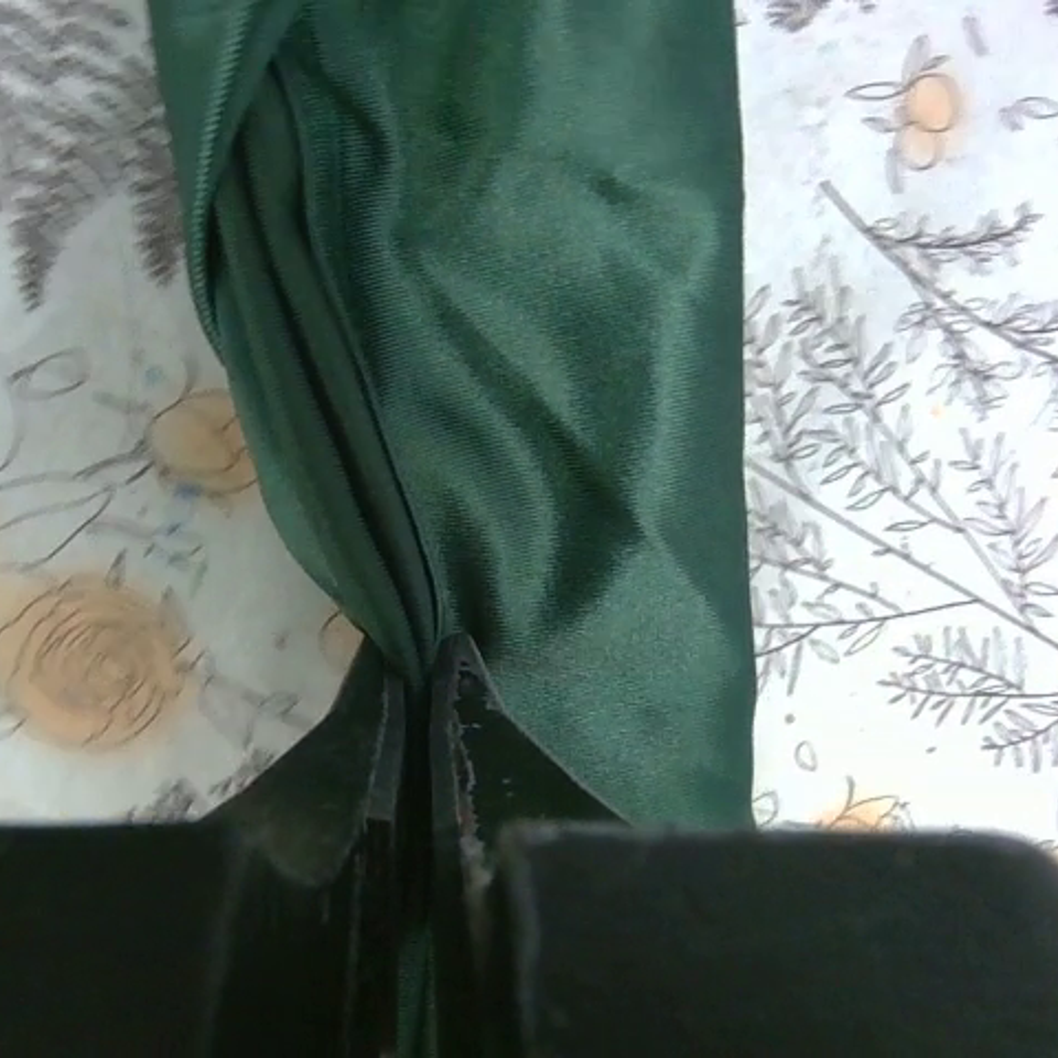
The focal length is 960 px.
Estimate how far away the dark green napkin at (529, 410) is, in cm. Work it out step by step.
True span: about 8.3 cm
Endpoints: (241, 417), (742, 405)
Span in the image = sqrt((742 - 241)^2 + (417 - 405)^2) = 501 px
Distance from the camera = focal length * true span / span in the image = 960 * 8.3 / 501 = 15.9 cm
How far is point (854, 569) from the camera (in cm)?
17.3
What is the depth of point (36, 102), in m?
0.137
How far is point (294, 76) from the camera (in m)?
0.138
